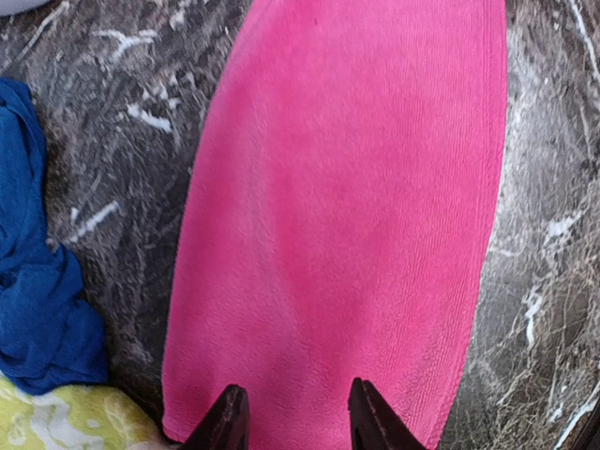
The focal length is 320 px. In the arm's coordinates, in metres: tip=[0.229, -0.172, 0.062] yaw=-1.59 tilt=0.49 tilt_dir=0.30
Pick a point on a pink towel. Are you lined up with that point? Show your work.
Pink towel: pixel (338, 220)
Spot straight below the gripper: (317, 346)
Gap right in the picture ≈ 0.011 m
Gap up in the picture ≈ 0.058 m
Picture right, in the arm's axes = (cos(yaw), sin(yaw)) = (cos(-1.59), sin(-1.59)) = (-0.019, -1.000)
Picture up, in the arm's axes = (-sin(yaw), cos(yaw)) = (1.000, -0.019)
Move = gap right × picture right + gap up × picture up = 0.011 × (-0.019, -1.000) + 0.058 × (1.000, -0.019) = (0.058, -0.012) m
New position = tip + move = (0.229, -0.172) + (0.058, -0.012) = (0.287, -0.184) m
Distance to move = √(0.058² + (-0.012)²) = 0.059 m
Lined up (within 0.02 m)? 0.059 ≥ 0.02, so no
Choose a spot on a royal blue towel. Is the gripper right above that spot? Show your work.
Royal blue towel: pixel (52, 349)
Spot straight below the gripper: (317, 346)
Gap right in the picture ≈ -0.160 m
Gap up in the picture ≈ -0.017 m
Picture right, in the arm's axes = (cos(yaw), sin(yaw)) = (cos(-1.59), sin(-1.59)) = (-0.019, -1.000)
Picture up, in the arm's axes = (-sin(yaw), cos(yaw)) = (1.000, -0.019)
Move = gap right × picture right + gap up × picture up = -0.160 × (-0.019, -1.000) + (-0.017) × (1.000, -0.019) = (-0.014, 0.160) m
New position = tip + move = (0.229, -0.172) + (-0.014, 0.160) = (0.215, -0.012) m
Distance to move = √((-0.014)² + 0.160²) = 0.161 m
Lined up (within 0.02 m)? 0.161 ≥ 0.02, so no
